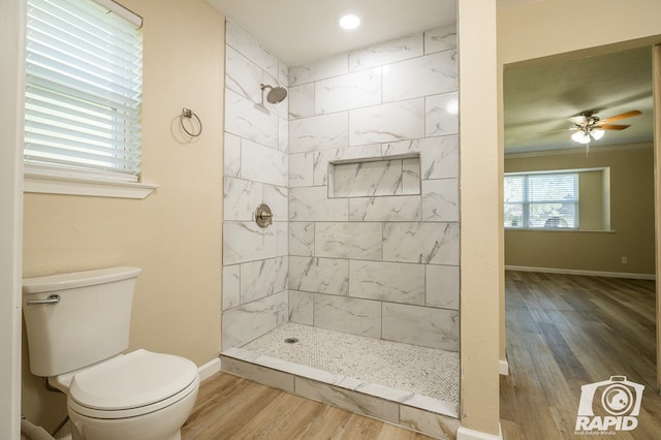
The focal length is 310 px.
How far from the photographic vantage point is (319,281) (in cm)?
279

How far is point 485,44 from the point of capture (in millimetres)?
1387

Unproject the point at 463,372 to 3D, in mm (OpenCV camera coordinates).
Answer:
(624, 716, 1439)

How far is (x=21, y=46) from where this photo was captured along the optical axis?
26.5 inches

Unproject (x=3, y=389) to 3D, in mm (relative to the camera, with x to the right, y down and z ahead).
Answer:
(-687, 357, 644)

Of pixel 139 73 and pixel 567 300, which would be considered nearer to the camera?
pixel 139 73

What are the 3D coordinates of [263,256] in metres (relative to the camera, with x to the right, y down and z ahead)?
(-0.56, 0.31, 2.59)

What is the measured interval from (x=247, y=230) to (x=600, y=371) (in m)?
2.77

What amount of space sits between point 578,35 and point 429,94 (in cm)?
92

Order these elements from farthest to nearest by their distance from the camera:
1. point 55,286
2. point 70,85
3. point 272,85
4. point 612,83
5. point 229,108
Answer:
point 612,83 → point 272,85 → point 229,108 → point 70,85 → point 55,286

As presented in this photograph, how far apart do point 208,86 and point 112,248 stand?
47.9 inches

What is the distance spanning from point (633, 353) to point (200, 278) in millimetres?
3363

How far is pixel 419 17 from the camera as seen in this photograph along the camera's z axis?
7.30 feet

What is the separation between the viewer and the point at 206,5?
2068mm

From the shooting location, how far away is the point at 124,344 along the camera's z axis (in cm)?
146

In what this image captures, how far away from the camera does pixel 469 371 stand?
1425mm

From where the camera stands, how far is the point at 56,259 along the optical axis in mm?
1350

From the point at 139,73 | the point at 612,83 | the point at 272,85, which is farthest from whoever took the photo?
the point at 612,83

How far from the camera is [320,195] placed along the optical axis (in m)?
2.78

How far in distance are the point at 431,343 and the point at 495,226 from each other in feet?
4.48

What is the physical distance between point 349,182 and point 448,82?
1090mm

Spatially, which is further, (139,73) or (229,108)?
(229,108)

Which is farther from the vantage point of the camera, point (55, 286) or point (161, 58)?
point (161, 58)
